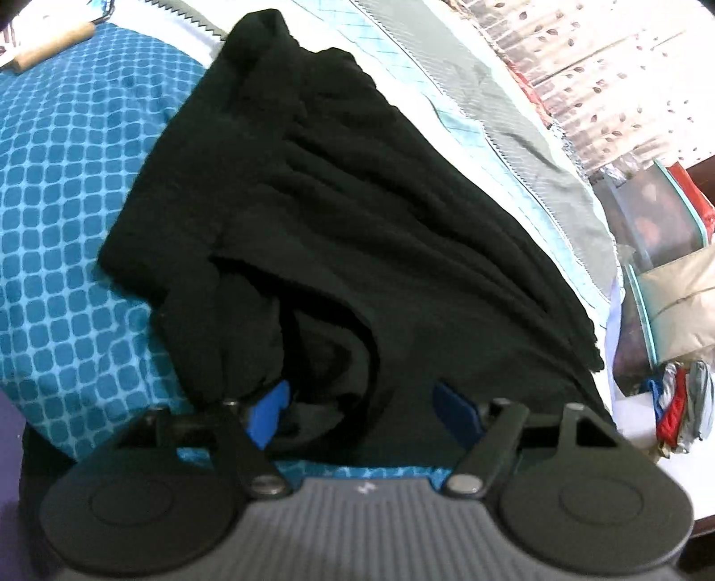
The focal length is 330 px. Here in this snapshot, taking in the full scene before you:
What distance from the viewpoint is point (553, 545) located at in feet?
0.13

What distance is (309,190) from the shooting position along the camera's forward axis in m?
0.21

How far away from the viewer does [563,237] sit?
2.182 feet

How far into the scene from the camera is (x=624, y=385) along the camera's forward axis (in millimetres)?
777

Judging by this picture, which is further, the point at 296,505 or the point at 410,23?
the point at 410,23

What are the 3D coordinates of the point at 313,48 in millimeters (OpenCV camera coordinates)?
(-62, -298, 297)

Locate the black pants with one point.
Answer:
[338,233]

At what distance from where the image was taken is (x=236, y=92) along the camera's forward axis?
197 mm

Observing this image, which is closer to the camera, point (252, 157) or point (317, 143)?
point (252, 157)

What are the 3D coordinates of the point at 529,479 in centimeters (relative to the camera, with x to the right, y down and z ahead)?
(3.4, 3.6, 5.7)

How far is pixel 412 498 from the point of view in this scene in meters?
0.06

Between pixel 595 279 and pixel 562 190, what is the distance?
0.859ft

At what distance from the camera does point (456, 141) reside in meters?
0.49

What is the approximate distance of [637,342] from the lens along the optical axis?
74.5 cm

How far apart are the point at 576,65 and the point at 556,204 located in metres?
0.85

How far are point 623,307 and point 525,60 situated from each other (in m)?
1.00

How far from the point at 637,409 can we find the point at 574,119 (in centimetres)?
117.4

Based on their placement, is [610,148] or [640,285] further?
[610,148]
